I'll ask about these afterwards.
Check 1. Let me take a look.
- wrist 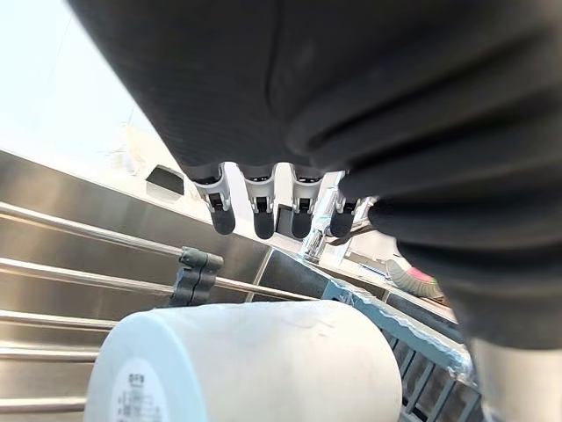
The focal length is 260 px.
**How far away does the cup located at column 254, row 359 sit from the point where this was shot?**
9.9 centimeters.

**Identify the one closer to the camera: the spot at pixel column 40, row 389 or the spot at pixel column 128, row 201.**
The spot at pixel column 40, row 389.

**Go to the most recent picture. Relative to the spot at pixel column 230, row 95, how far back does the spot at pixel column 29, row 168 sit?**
18.7 centimeters.

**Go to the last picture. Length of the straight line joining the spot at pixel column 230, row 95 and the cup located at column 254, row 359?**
8.9 centimeters.

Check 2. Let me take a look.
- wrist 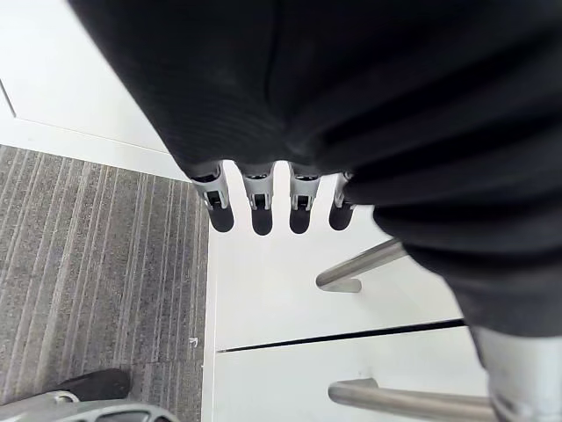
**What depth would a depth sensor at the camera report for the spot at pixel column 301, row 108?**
6.1 centimeters.

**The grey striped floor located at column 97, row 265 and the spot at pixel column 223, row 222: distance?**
52.3 centimeters.

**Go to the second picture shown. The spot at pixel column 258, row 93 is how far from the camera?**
6.1 centimeters.

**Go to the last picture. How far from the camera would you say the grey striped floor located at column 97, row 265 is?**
53.9 centimeters.

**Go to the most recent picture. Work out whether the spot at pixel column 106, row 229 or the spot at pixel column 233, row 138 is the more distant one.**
The spot at pixel column 106, row 229.

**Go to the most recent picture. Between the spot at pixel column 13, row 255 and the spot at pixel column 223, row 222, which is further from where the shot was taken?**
The spot at pixel column 13, row 255.

